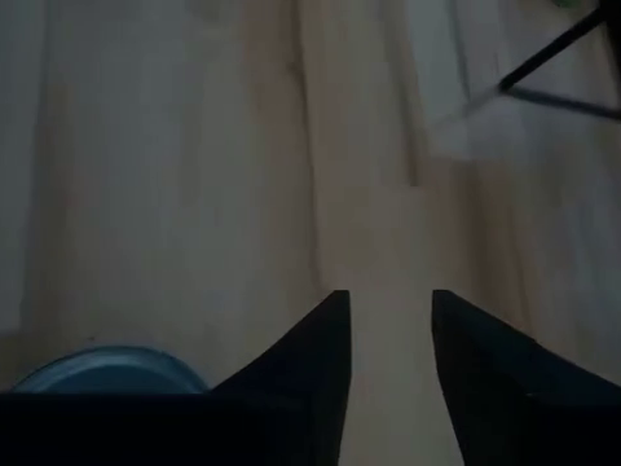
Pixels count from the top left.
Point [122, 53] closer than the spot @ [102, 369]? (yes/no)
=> No.
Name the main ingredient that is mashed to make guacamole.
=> Avocado
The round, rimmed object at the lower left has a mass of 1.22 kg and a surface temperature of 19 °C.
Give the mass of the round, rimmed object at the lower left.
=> 1.22 kg
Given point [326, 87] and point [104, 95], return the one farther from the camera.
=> Point [326, 87].
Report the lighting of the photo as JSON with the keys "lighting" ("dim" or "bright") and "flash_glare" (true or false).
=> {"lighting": "dim", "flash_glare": false}
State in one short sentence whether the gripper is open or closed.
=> The gripper is open, with a gap between its two fingers.
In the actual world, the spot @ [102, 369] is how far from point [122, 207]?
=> 8.0 cm.
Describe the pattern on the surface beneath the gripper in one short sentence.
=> It has a wood-like pattern of light and darker brown planks.
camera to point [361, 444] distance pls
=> 22.5 cm.
